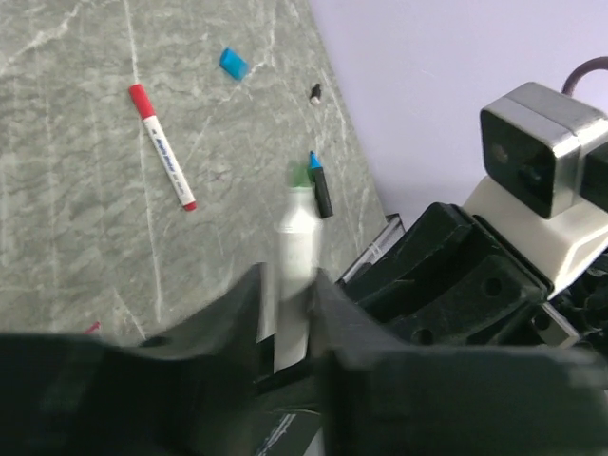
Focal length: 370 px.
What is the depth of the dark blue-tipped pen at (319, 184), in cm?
54.1
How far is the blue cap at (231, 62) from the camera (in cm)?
41.8
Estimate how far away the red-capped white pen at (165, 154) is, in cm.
33.2
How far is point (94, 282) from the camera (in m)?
0.282
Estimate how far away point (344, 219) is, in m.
0.597
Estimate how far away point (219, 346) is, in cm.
7.3
